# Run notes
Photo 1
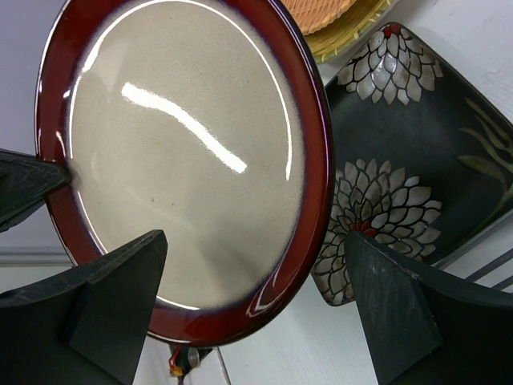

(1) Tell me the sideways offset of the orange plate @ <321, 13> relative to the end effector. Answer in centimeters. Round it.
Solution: right: 7 centimeters
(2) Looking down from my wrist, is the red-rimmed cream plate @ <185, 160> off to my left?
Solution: yes
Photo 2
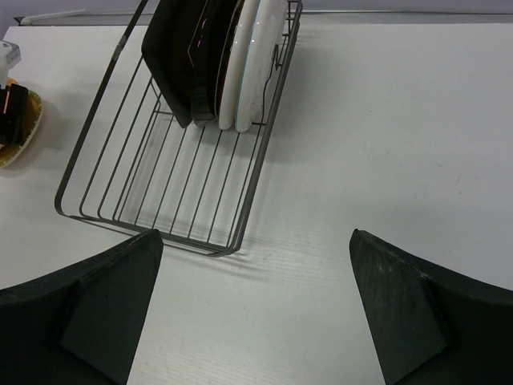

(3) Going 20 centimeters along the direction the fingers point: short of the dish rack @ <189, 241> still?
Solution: no
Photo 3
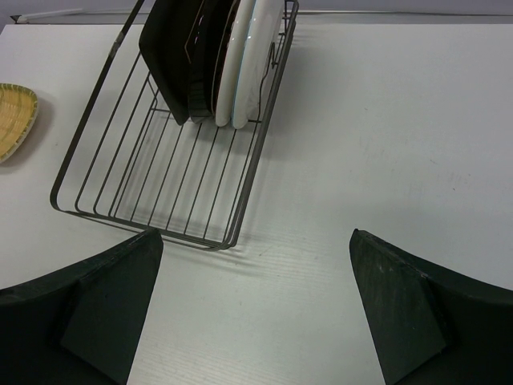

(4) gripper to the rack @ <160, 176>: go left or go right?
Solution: left
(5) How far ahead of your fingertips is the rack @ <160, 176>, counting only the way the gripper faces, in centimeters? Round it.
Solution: about 26 centimeters
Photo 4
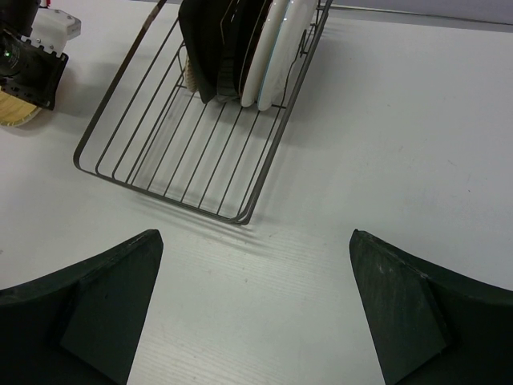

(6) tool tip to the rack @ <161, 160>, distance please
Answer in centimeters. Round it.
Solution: about 40 centimeters
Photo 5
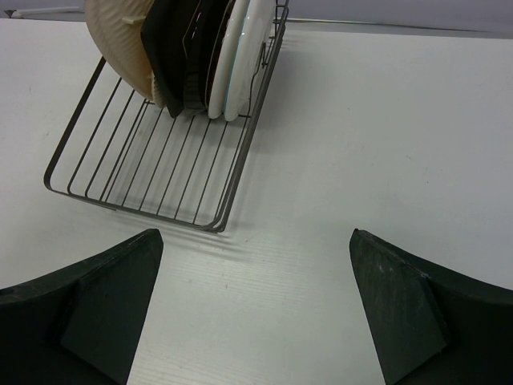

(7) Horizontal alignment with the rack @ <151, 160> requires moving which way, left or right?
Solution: left
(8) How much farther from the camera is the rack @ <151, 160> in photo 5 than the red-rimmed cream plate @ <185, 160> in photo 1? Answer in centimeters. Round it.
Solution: 35 centimeters
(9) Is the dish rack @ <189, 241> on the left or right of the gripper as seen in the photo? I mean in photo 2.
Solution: left
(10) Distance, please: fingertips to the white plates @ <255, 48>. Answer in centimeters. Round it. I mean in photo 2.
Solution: about 24 centimeters
